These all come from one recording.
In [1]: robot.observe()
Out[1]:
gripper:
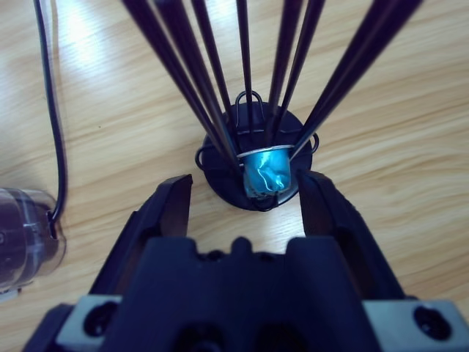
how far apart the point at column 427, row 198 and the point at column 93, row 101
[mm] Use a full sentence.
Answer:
The segment joining the point at column 427, row 198 and the point at column 93, row 101 has a length of 364 millimeters.
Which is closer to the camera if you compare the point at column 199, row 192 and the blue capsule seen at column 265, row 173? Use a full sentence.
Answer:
From the camera's viewpoint, the closer of the point at column 199, row 192 and the blue capsule seen at column 265, row 173 is the blue capsule seen at column 265, row 173.
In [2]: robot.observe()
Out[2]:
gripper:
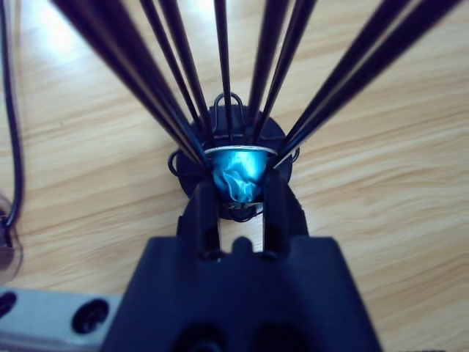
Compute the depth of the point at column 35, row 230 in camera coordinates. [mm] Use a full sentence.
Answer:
The point at column 35, row 230 is at a depth of 203 millimeters.
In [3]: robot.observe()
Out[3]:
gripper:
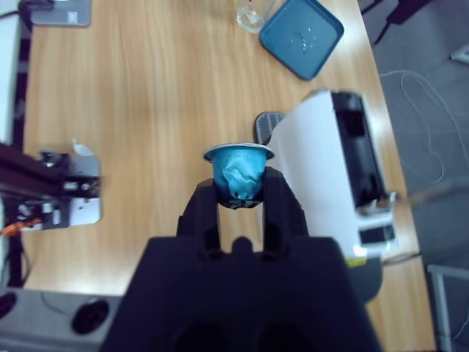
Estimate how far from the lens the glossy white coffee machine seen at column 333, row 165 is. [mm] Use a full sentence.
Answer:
From the lens, the glossy white coffee machine seen at column 333, row 165 is about 251 millimeters away.
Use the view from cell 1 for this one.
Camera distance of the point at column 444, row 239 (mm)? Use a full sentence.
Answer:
In camera coordinates, the point at column 444, row 239 has a depth of 208 millimeters.
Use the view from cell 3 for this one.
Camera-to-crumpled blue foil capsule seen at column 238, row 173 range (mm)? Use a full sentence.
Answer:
The range from the camera to the crumpled blue foil capsule seen at column 238, row 173 is 105 millimeters.
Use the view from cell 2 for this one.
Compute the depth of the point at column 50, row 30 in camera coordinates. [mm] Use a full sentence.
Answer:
The depth of the point at column 50, row 30 is 217 millimeters.
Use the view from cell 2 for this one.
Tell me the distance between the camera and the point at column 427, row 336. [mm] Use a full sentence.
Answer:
The depth of the point at column 427, row 336 is 206 millimeters.
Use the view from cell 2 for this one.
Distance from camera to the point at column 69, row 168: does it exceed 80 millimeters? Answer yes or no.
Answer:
Yes
